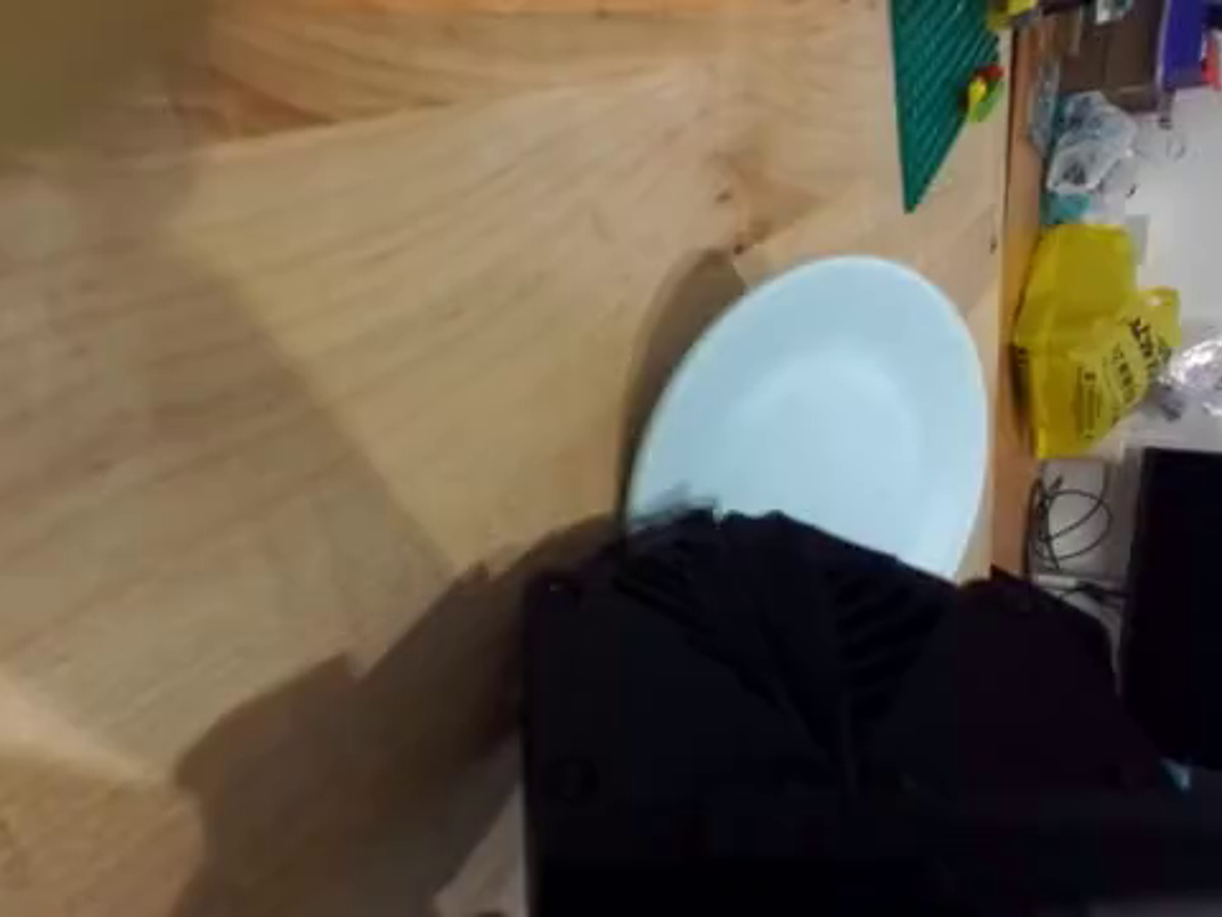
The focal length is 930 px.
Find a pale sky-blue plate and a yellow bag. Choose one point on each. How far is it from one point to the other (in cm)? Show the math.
Pale sky-blue plate: at (818, 419), depth ≈ 21.1 cm
Yellow bag: at (1101, 329), depth ≈ 149.5 cm
Gap in the image plane ≈ 91.9 cm
Depth gap = 149.5 - 21.1 = 128.4 cm
Total distance = sqrt(gap in the image plane^2 + depth gap^2) = sqrt(91.9^2 + 128.4^2) = 157.9 cm
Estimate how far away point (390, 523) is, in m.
0.139
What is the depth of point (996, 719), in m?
0.124
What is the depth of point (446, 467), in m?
0.149
